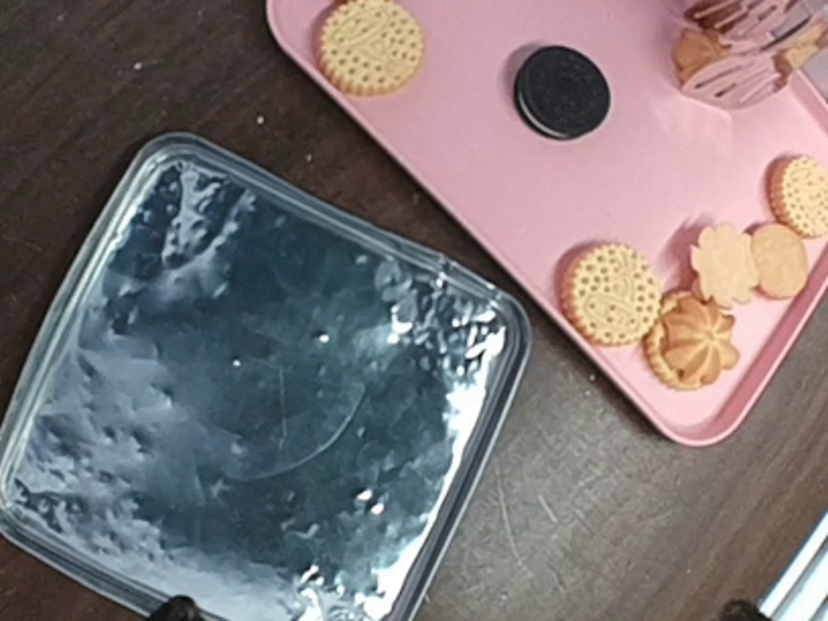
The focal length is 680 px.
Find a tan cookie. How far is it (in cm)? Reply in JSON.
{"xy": [374, 41], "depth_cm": 28.7}
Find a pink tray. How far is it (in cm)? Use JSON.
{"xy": [670, 167], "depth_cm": 33.0}
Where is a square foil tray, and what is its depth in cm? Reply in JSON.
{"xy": [256, 412], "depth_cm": 26.7}
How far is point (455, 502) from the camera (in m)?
0.28
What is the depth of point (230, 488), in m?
0.26
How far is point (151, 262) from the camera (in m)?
0.26
